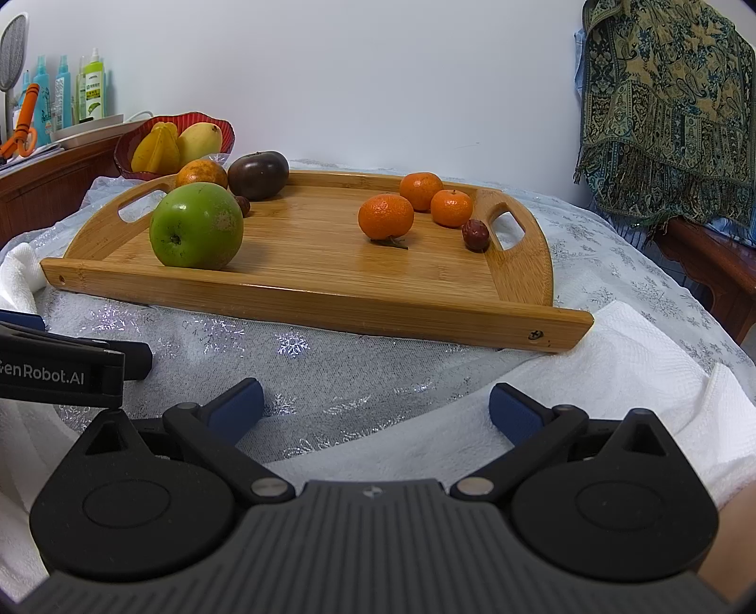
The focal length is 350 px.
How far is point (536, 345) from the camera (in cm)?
17.0
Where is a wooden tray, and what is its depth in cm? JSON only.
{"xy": [305, 265], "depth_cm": 22.8}
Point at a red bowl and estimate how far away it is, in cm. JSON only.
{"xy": [127, 143], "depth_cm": 46.3}
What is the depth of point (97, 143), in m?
0.424
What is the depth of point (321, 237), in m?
0.265
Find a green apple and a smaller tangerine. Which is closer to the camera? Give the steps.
Green apple: pixel (198, 222), depth ≈ 17.6 cm
Smaller tangerine: pixel (450, 205), depth ≈ 28.8 cm
Depths: 17.6 < 28.8
Closer: green apple
